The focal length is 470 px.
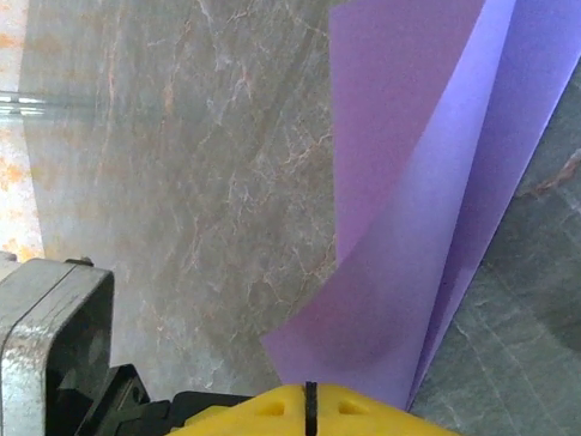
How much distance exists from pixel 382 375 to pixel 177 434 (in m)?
0.09

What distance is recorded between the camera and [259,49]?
0.19 m

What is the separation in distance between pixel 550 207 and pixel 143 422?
14.1 cm

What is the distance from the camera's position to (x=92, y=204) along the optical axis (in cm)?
43.5

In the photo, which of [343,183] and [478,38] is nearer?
[478,38]

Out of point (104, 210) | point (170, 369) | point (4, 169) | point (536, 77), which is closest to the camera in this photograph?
point (536, 77)

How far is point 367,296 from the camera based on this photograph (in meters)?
0.15

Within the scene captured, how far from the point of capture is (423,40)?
12.2 cm

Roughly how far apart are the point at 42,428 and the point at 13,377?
14 mm

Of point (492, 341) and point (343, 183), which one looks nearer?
point (492, 341)

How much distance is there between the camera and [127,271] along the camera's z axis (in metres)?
0.36

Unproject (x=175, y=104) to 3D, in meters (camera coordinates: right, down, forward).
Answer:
(-0.063, -0.062, 0.262)

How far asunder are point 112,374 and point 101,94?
0.27 meters

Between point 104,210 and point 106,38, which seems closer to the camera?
point 106,38

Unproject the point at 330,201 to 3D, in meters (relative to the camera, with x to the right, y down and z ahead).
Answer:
(0.014, -0.005, 0.161)

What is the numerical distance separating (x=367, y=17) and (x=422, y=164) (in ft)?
0.16

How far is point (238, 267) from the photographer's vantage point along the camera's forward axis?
8.59 inches

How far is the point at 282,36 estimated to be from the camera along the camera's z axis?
175 millimetres

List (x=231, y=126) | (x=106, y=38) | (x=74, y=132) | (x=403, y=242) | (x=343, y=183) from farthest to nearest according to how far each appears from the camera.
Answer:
(x=74, y=132) > (x=106, y=38) > (x=231, y=126) > (x=343, y=183) > (x=403, y=242)

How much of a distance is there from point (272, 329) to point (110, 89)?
9.87 inches

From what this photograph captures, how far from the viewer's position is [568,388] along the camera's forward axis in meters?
0.10

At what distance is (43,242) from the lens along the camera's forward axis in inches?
27.84

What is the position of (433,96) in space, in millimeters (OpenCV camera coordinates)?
(37, -31, 120)
